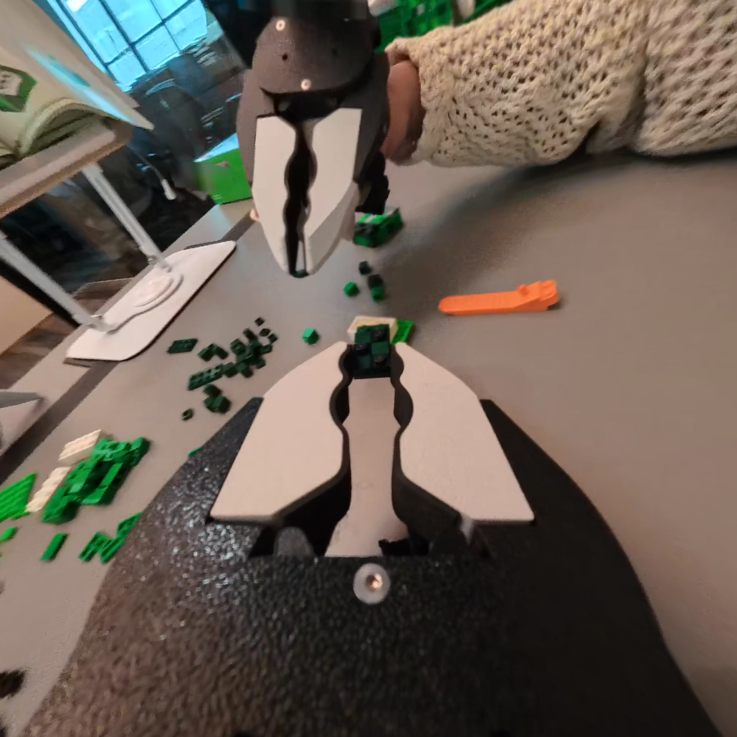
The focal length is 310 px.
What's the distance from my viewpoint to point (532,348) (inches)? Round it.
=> 7
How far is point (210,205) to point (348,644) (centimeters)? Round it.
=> 400
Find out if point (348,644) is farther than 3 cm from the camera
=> yep
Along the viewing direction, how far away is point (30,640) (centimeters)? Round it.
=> 17
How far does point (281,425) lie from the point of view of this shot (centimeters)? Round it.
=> 8
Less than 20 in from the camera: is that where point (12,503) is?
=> yep
